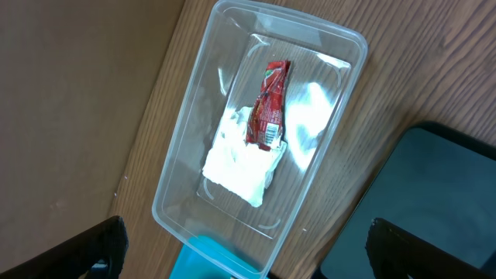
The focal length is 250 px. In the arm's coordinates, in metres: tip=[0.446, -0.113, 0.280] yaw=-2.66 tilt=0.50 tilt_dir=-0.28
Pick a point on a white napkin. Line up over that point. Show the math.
White napkin: at (240, 165)
Where the gripper would land: (319, 146)
Offset right in the image ~ -0.120 m
Offset up in the image ~ -0.037 m
Image right, in the arm's axes = (cos(yaw), sin(yaw)) = (cos(-2.66), sin(-2.66)) = (-0.886, -0.463)
Image up, in the arm's axes = (-sin(yaw), cos(yaw)) = (0.463, -0.886)
Move = offset right * image right + offset up * image up = -0.120 * (-0.886, -0.463) + (-0.037) * (0.463, -0.886) = (0.089, 0.088) m
New position = tip + move = (0.446, -0.113) + (0.089, 0.088) = (0.535, -0.025) m
Length of the move = sqrt(0.089**2 + 0.088**2) = 0.125 m
Already lined up (within 0.02 m)? 0.125 >= 0.02, so no
